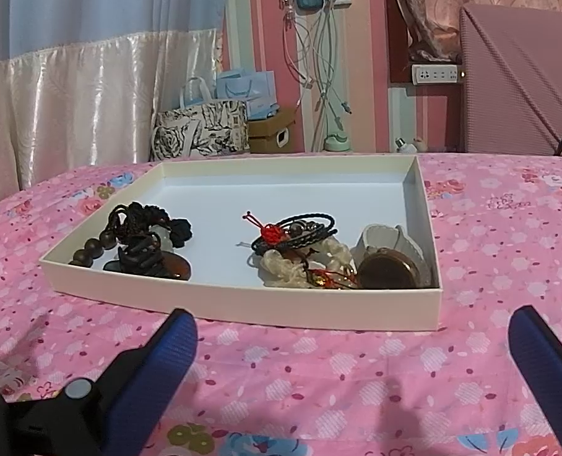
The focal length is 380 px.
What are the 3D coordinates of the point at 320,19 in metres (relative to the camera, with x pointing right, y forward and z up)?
(0.102, 1.055, 0.647)

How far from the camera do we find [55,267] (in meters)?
0.286

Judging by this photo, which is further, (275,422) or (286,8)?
(286,8)

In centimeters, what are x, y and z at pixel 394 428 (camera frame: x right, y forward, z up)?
(5.1, 16.1, -9.9)

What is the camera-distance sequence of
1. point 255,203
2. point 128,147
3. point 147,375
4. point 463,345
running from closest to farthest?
point 147,375
point 463,345
point 255,203
point 128,147

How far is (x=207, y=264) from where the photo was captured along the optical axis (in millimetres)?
320

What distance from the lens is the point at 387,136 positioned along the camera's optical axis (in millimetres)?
1172

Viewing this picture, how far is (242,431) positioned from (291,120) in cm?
108.4

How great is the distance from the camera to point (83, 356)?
233mm

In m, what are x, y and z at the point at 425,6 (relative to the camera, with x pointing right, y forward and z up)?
(0.407, 0.931, 0.659)

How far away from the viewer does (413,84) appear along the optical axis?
1.076m

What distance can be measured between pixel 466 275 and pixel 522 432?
0.136 m

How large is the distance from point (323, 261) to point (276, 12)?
108.4 centimetres

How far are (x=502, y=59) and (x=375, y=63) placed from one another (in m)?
0.394

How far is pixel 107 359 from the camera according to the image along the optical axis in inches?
9.08

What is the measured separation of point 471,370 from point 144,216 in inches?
10.94

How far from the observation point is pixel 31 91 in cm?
54.8

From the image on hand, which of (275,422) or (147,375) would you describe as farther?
(275,422)

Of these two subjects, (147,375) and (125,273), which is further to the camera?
(125,273)

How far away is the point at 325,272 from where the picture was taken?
10.00 inches

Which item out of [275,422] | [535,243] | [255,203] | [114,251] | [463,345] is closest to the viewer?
[275,422]

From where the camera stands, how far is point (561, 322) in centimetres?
18.7

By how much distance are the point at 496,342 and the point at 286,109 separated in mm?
1051
